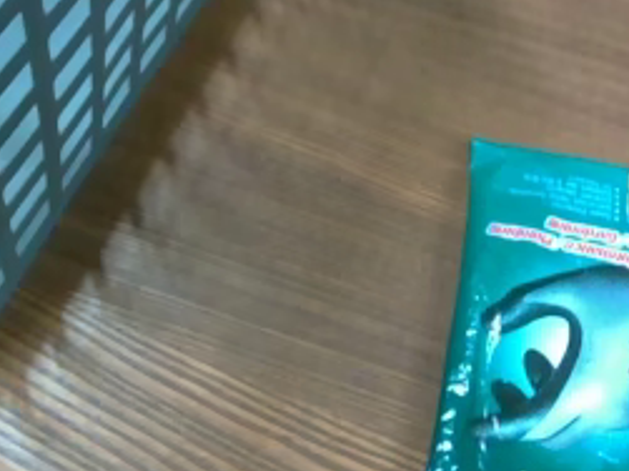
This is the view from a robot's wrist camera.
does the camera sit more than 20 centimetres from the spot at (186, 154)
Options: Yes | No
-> Yes
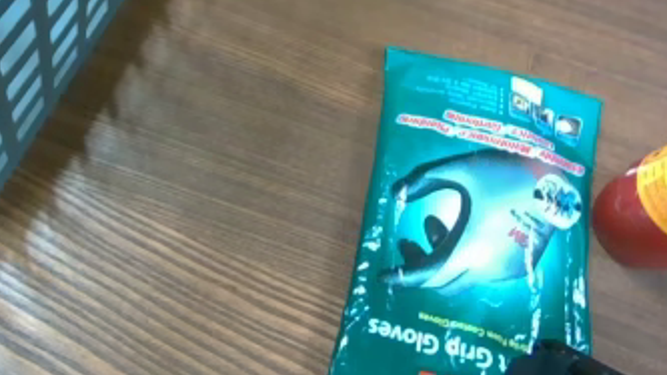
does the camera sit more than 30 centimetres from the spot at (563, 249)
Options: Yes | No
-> Yes
